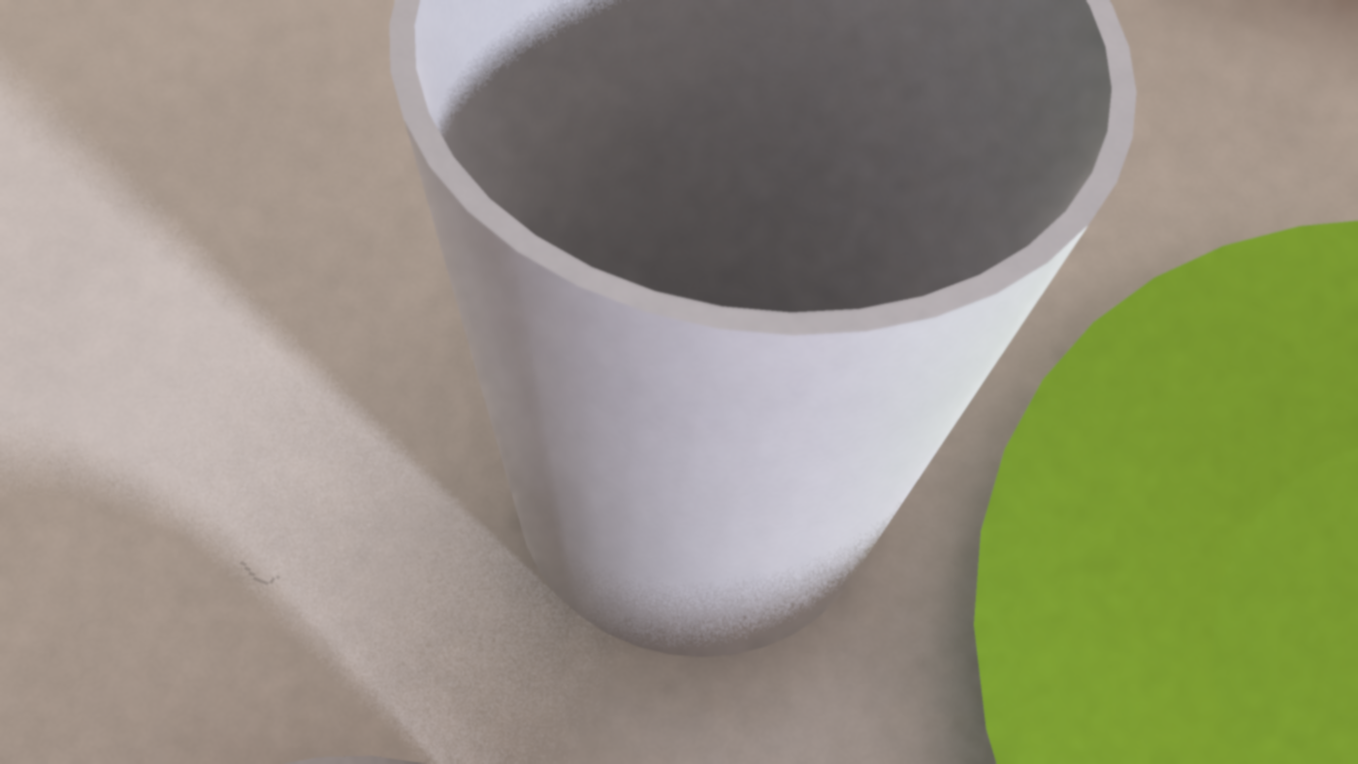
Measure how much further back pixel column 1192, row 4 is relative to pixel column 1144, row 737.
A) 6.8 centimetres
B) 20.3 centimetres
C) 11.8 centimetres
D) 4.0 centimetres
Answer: C
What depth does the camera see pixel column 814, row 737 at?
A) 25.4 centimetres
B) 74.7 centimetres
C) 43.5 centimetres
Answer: A
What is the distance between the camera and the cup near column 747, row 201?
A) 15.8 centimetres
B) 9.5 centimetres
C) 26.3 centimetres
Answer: C
